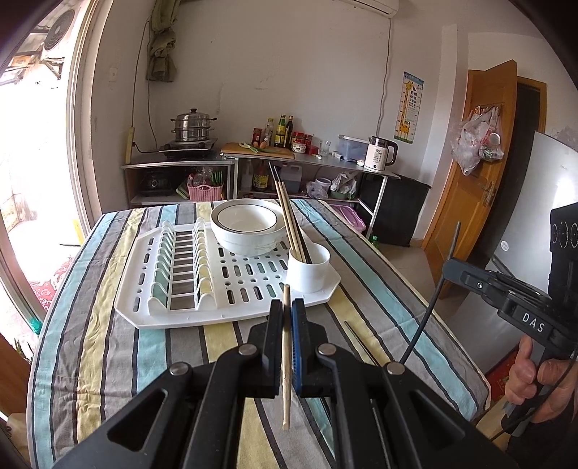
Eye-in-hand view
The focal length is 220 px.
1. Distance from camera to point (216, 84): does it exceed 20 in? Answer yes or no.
yes
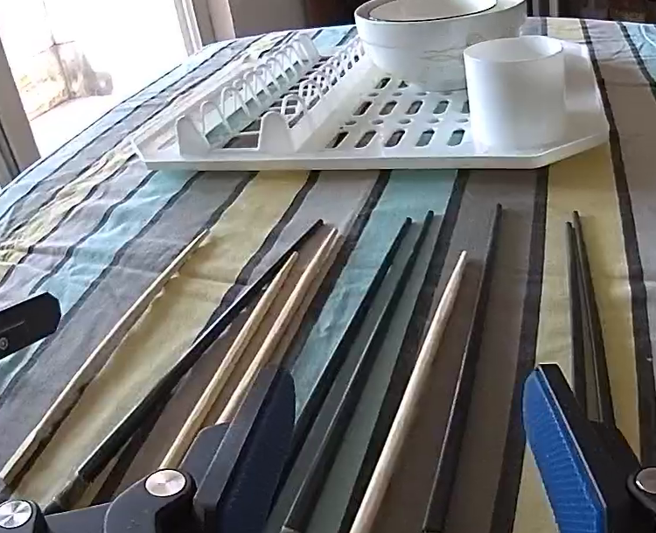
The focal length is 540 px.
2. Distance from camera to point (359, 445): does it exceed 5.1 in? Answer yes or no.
yes
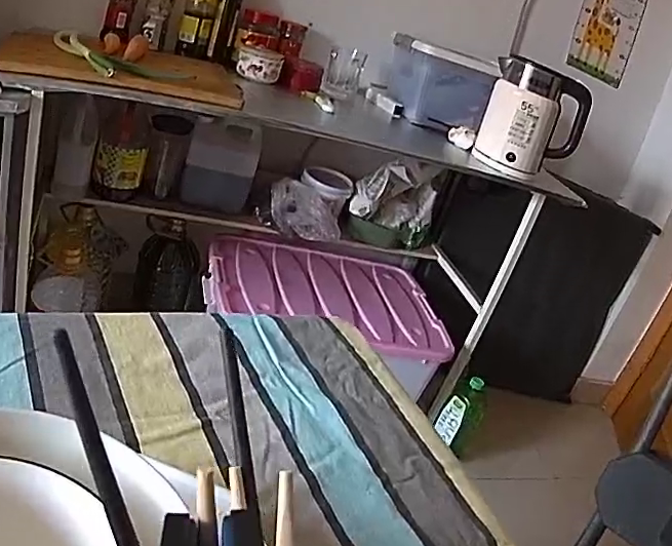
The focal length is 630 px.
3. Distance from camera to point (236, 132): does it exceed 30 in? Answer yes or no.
yes
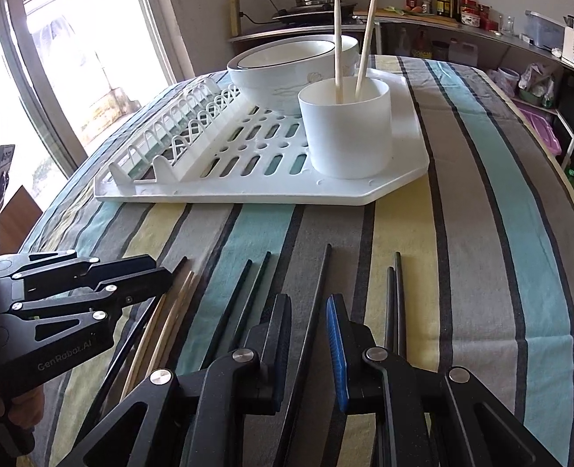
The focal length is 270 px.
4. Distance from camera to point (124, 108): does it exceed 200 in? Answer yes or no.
no
